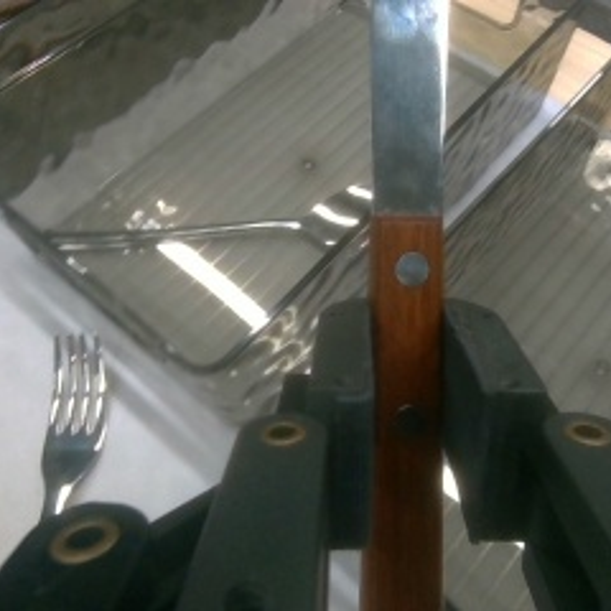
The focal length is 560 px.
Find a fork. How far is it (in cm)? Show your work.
Pixel: (77, 411)
Endpoints: (50, 425), (106, 431)
Size in pixels = √((106 − 50)² + (431 − 425)²) = 56 px
Real size ≈ 2.4 cm
Distance from the camera = focal length × real size ÷ size in pixels = 560 × 2.4 ÷ 56 = 24.0 cm
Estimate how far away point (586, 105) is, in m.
0.244
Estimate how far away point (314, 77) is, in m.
0.332
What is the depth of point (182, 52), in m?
0.289
